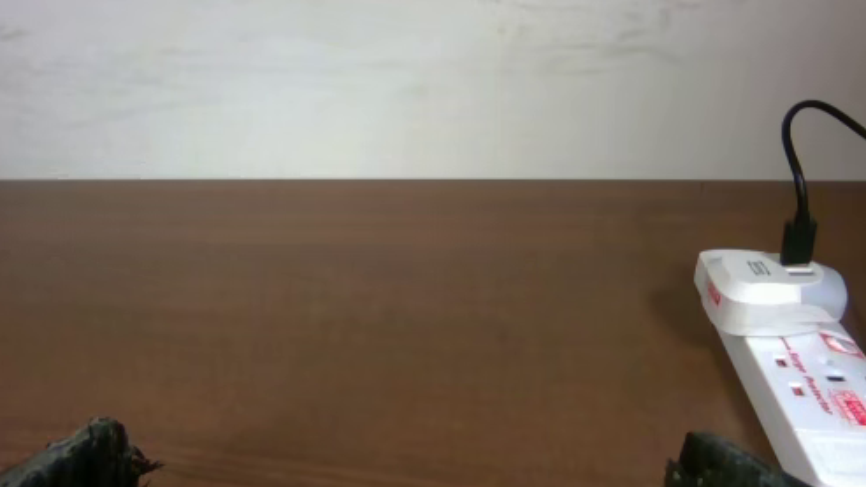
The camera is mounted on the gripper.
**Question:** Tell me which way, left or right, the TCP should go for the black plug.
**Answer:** Right

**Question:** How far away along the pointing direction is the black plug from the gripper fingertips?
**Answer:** 231 mm

